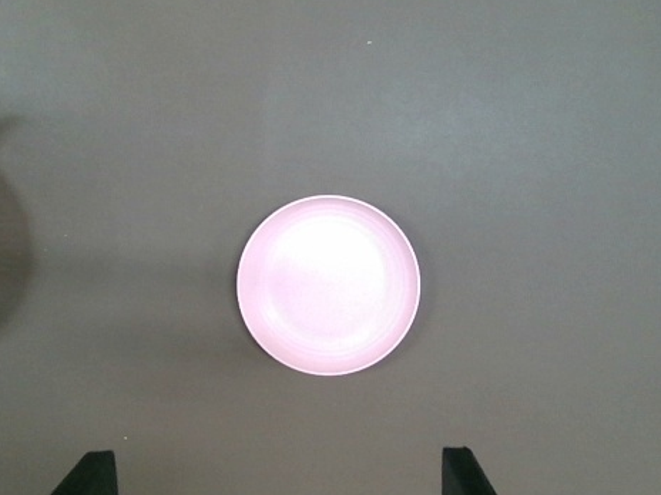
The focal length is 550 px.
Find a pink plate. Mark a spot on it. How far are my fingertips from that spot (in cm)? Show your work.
Where the fingertips would meet: at (280, 460), depth ≈ 16.4 cm
Pink plate: at (328, 272), depth ≈ 60.6 cm
Ahead = object depth - fingertip depth = 60.6 - 16.4 = 44.2 cm
Right of the fingertips ≈ 2.3 cm
Down from the fingertips ≈ -4.6 cm
Straight-line distance = √(ahead² + right² + down²) = √(44.2² + 2.3² + (-4.6)²) = 44.5 cm
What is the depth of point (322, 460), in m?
0.642
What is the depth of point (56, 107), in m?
0.598
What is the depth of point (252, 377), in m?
0.632
